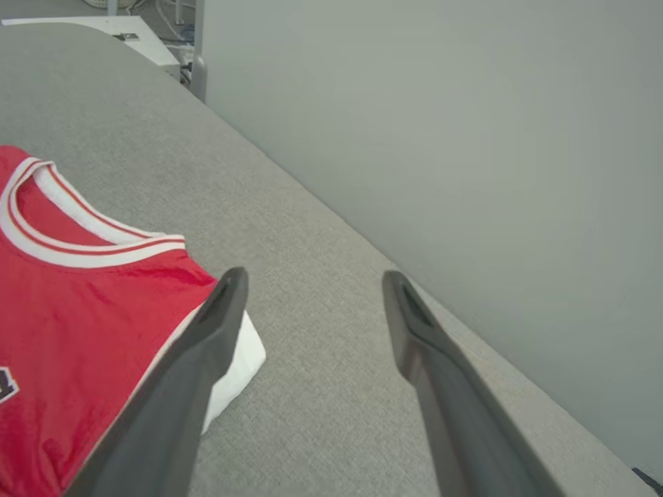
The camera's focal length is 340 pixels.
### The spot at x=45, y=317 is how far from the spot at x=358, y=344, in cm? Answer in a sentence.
The spot at x=358, y=344 and the spot at x=45, y=317 sit about 24.3 centimetres from each other.

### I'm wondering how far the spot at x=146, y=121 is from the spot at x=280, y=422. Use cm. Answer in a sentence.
The distance of the spot at x=280, y=422 from the spot at x=146, y=121 is about 35.4 centimetres.

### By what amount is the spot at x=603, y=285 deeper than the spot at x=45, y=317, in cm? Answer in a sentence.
Subtracting the depth of the spot at x=45, y=317 from that of the spot at x=603, y=285 gives 23.2 centimetres.

